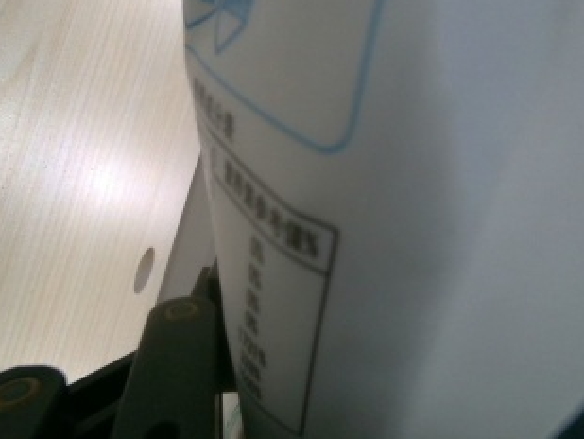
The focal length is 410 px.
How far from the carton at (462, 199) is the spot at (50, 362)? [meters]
approx. 0.312 m
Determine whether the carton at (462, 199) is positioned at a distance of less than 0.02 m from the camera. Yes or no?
no
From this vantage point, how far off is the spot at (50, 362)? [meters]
approx. 0.279 m
